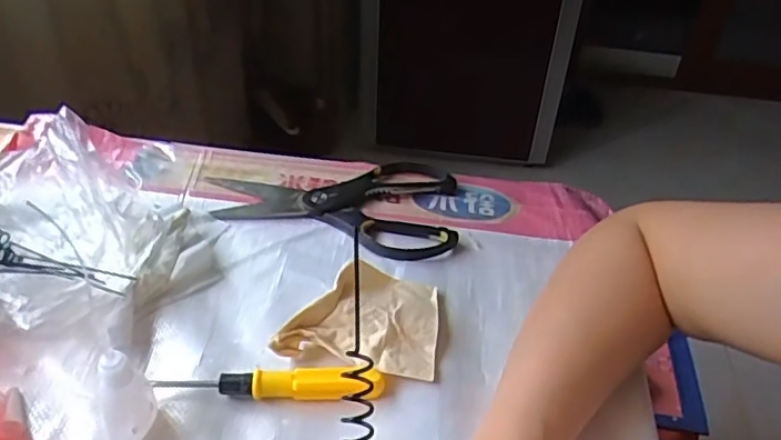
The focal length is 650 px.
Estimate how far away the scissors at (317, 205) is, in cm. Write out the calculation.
Edge pixels: (206, 179), (456, 179)
True size across the line of sight ~ 21.2 cm
Size in the image = 456 - 206 = 250 px
Depth = focal length * true size / size in the image = 650 * 21.2 / 250 = 55.1 cm
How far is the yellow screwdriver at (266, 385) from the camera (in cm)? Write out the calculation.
Edge pixels: (151, 385), (385, 377)
True size across the line of sight ~ 14.6 cm
Size in the image = sqrt((385 - 151)**2 + (385 - 377)**2) = 234 px
Depth = focal length * true size / size in the image = 650 * 14.6 / 234 = 40.6 cm
